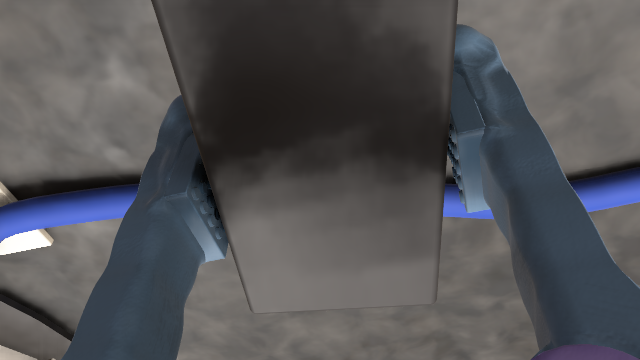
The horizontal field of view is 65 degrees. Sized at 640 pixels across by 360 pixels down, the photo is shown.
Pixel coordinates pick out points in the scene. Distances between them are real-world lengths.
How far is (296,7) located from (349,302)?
7.8cm

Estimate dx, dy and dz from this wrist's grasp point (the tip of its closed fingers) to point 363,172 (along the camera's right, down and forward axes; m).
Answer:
(0.007, 0.017, -0.032)

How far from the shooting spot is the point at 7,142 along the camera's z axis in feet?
1.330

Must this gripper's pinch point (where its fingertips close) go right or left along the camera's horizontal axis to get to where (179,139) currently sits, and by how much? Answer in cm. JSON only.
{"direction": "left", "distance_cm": 3.6}

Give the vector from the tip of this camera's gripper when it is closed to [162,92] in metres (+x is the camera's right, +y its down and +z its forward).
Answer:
(-0.120, -0.047, 0.240)

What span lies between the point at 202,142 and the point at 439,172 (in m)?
0.048

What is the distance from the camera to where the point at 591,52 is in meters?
0.350

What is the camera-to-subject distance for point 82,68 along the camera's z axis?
362mm

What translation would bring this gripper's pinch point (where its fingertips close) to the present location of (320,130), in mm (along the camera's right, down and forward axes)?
(-2, 9, -38)

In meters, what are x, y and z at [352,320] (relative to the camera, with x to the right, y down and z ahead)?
(0.036, 0.157, 0.560)

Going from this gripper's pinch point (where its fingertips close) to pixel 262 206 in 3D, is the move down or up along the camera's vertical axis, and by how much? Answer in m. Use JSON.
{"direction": "down", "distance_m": 0.024}

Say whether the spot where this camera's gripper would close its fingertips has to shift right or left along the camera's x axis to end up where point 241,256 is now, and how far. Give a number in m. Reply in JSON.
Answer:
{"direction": "left", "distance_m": 0.021}

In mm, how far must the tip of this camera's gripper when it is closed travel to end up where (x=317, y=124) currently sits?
40

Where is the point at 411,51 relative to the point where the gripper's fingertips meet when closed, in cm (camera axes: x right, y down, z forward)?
(1.3, -0.3, -4.9)

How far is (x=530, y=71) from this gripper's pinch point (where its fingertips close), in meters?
0.277

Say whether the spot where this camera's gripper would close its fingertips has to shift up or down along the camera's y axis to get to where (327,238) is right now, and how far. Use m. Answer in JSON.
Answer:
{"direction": "down", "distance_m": 0.032}

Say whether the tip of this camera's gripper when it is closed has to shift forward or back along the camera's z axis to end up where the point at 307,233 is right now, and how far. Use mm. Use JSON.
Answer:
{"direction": "back", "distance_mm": 20}

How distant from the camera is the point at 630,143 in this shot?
0.400 metres

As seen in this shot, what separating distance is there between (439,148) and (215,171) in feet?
0.149

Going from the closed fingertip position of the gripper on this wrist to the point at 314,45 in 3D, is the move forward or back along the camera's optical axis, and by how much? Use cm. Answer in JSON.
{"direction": "back", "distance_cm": 4.9}
